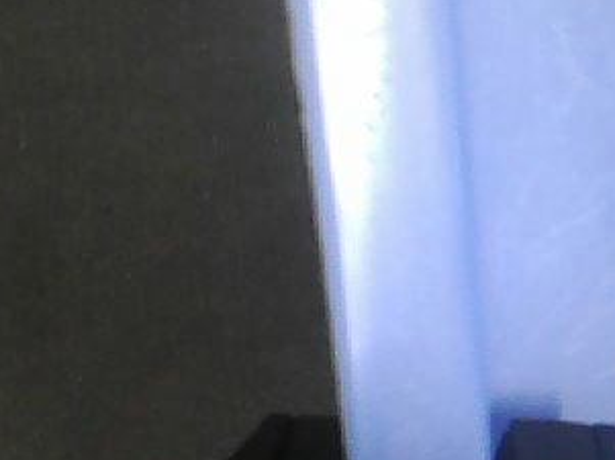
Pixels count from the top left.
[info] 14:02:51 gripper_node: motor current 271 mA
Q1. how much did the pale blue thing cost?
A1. can't tell from the photo

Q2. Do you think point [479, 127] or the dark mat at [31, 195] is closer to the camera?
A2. Point [479, 127].

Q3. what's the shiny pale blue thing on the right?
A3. a smooth bluish surface with a raised edge

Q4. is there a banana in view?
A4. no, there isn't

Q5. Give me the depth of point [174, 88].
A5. Approx. 14.7 inches.

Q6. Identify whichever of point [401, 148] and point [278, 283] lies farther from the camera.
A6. Point [278, 283].

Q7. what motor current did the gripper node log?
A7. 271 mA

